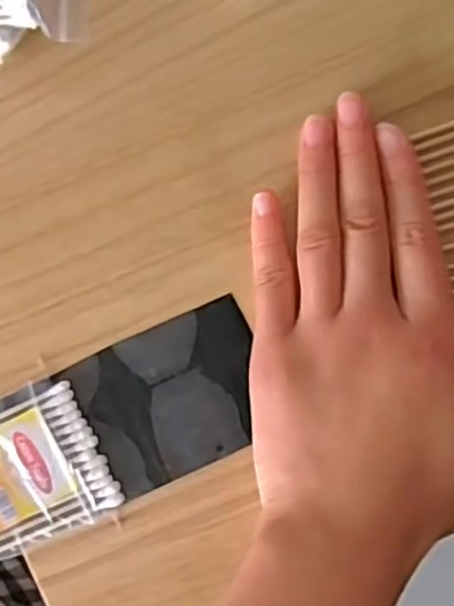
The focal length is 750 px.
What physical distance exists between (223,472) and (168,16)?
19.0 cm

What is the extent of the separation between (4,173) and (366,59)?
0.154m

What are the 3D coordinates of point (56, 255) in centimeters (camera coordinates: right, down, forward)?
(-7.3, -2.0, 31.5)

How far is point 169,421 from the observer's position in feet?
1.026

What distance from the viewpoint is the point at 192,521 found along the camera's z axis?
313 millimetres

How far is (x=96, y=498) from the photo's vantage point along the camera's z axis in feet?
1.009

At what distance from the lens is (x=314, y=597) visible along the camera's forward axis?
0.839ft

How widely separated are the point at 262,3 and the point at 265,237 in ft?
0.308

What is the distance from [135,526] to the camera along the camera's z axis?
0.312 metres

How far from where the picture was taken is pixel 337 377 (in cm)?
28.3

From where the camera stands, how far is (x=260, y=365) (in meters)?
0.296

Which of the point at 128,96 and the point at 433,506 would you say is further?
the point at 128,96

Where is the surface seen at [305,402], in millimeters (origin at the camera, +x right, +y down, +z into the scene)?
(29, 37, 285)

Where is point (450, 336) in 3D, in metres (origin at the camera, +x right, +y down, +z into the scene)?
(0.081, 0.013, 0.287)

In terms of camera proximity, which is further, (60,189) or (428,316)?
(60,189)

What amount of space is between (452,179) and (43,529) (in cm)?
21.9

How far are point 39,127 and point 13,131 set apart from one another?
0.011m

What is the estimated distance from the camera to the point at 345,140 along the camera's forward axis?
299 mm

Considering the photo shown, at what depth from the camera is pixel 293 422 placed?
0.935 ft

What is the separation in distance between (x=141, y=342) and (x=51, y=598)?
0.117 metres

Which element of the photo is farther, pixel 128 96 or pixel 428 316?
pixel 128 96
